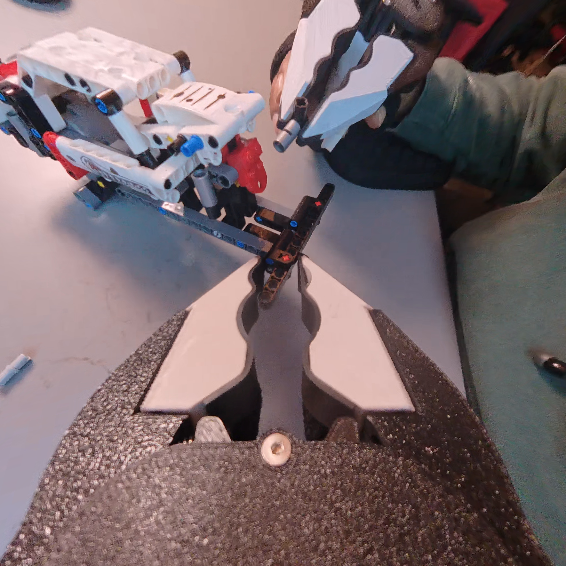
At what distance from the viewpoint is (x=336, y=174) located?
0.939 ft

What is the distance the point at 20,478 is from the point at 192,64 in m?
0.376

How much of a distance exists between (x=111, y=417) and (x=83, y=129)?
6.06 inches

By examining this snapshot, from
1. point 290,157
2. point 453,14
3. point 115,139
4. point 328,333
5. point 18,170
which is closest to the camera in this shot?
point 328,333

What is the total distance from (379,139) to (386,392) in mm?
320

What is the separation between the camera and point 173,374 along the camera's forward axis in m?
0.071

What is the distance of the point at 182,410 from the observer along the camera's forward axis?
6.3 cm

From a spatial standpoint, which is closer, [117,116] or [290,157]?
[117,116]

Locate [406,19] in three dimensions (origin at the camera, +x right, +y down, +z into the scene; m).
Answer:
(0.078, -0.166, 0.165)

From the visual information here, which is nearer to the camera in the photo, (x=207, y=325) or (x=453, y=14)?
(x=207, y=325)

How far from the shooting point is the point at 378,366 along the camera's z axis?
0.242ft

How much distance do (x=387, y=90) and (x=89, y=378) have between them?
0.243m

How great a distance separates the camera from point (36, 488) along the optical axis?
122 millimetres

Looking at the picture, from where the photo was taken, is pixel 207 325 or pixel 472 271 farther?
pixel 472 271

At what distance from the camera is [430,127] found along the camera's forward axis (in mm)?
282

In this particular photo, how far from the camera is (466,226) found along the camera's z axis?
27.5cm

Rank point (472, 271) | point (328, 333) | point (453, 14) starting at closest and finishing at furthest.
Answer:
point (328, 333)
point (472, 271)
point (453, 14)

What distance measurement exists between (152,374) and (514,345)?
0.798 ft

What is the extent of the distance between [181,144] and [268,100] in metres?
0.248

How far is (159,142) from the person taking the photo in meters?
0.119

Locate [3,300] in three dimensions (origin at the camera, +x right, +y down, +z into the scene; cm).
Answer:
(-16.2, 1.1, 15.1)

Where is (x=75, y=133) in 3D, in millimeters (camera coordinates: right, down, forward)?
(-112, -80, 141)

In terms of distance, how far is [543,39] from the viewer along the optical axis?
2375 mm
